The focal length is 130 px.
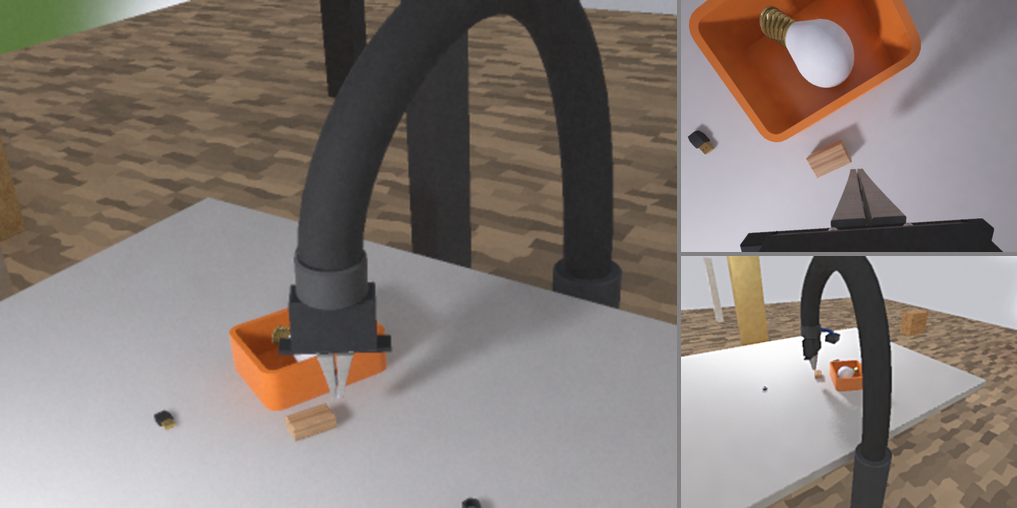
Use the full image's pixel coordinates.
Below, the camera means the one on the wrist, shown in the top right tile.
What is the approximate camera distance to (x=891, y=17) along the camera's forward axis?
108mm

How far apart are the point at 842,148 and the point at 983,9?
0.23 metres

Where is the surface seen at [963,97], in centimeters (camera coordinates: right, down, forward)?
(14.3, -3.5, 15.7)

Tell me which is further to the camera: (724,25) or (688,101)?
(688,101)

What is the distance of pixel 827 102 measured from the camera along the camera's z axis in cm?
15.6

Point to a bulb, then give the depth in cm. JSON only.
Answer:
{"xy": [811, 46], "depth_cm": 9.4}

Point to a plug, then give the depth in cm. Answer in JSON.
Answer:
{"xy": [701, 142], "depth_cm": 15.9}

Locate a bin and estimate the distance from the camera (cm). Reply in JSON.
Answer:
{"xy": [775, 71], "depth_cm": 15.0}

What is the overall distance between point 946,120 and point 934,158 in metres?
0.05

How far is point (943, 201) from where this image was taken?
17.9 cm

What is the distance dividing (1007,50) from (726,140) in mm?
367

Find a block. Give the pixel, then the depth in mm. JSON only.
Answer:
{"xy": [829, 158], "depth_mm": 152}

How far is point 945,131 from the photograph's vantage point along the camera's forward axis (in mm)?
164

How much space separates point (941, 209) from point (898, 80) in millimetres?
193

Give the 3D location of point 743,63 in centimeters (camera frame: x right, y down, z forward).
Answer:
(-11.3, -6.8, 13.5)

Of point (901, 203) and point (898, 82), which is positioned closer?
point (898, 82)

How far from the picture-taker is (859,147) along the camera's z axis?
0.549ft

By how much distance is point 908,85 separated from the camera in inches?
6.11

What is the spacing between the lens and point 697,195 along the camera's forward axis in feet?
0.59

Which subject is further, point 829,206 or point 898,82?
point 829,206

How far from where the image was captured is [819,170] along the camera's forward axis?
0.506ft
